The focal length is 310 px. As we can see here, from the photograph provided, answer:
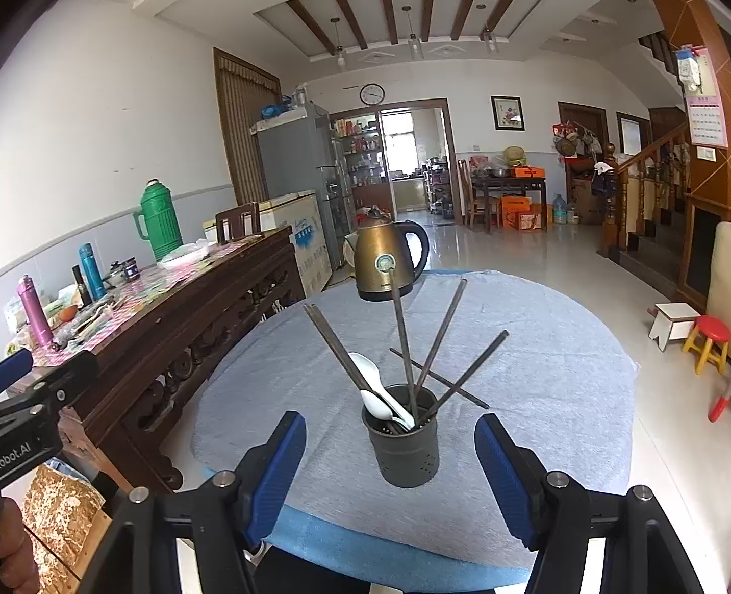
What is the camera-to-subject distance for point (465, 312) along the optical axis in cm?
66.8

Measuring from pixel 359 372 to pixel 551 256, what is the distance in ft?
9.895

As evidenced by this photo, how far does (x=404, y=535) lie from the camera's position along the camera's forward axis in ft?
0.802

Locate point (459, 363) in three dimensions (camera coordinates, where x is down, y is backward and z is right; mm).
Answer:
(111, -507, 160)

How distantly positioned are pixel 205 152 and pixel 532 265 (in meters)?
2.910

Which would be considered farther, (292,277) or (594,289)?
(594,289)

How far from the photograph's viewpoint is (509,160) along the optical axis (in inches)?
152.43

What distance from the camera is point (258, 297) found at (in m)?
0.903

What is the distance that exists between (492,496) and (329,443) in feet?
0.732

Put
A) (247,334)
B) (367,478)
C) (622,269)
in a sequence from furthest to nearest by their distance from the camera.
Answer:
(622,269)
(247,334)
(367,478)

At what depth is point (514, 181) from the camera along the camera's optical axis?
139.29 inches

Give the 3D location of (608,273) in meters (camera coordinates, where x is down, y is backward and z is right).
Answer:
(-0.279, -2.149, 2.120)

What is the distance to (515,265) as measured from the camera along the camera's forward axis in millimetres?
2582

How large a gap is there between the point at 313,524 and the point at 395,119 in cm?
494.0

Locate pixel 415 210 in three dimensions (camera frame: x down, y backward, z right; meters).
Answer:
(-1.397, -4.859, 0.780)

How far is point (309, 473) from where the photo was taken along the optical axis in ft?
1.122

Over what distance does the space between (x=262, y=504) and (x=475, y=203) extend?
4672 millimetres

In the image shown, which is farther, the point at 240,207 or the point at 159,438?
the point at 240,207

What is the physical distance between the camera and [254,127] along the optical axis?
2719 millimetres

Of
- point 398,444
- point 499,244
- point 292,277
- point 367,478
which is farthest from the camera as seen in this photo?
point 499,244

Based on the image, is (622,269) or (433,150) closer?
(622,269)

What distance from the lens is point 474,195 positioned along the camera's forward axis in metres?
4.165

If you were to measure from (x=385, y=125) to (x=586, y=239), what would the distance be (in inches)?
127.97
